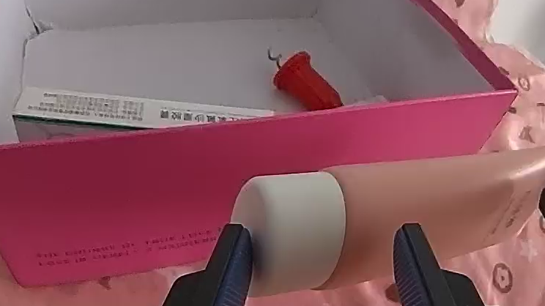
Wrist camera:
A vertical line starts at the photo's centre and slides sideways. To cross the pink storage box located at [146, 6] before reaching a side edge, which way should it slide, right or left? Left.
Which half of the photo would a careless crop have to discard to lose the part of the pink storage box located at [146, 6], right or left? Left.
